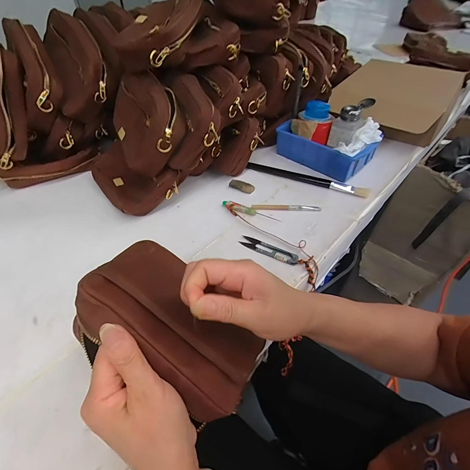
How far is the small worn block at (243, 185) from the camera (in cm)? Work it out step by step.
Endpoints: (229, 181), (254, 190)
Physical size ≈ 5.4 cm
Size in pixels = √((254 − 229)² + (190 − 181)²) = 27 px
Focal length ≈ 280 px
Depth = focal length × physical size / size in pixels = 280 × 5.4 / 27 = 56.0 cm
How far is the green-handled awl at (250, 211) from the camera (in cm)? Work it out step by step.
Endpoints: (222, 202), (281, 221)
Physical size ≈ 11.4 cm
Size in pixels = √((281 − 222)² + (221 − 202)²) = 62 px
Depth = focal length × physical size / size in pixels = 280 × 11.4 / 62 = 51.5 cm
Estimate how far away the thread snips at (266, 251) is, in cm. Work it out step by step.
Endpoints: (240, 241), (298, 264)
Physical size ≈ 10.1 cm
Size in pixels = √((298 − 240)² + (264 − 241)²) = 62 px
Depth = focal length × physical size / size in pixels = 280 × 10.1 / 62 = 45.6 cm
